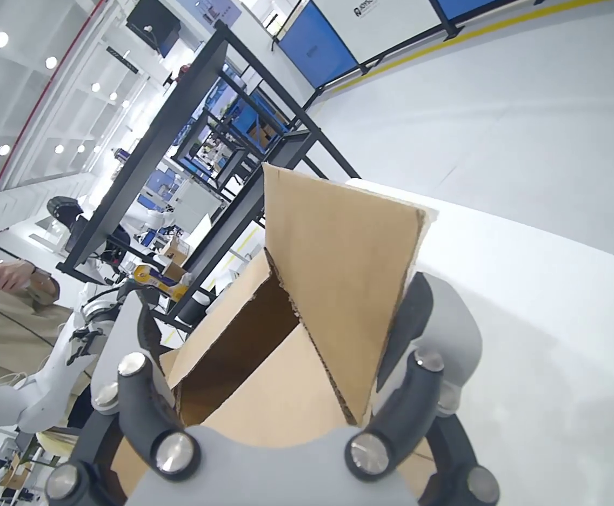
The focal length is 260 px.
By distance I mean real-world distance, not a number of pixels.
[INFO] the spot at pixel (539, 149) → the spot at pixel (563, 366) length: 1245 millimetres
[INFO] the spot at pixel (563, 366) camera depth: 215 millimetres
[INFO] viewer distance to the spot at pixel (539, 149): 1079 millimetres
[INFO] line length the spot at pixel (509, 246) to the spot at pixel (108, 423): 377 millimetres
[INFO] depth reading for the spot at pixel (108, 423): 66 millimetres
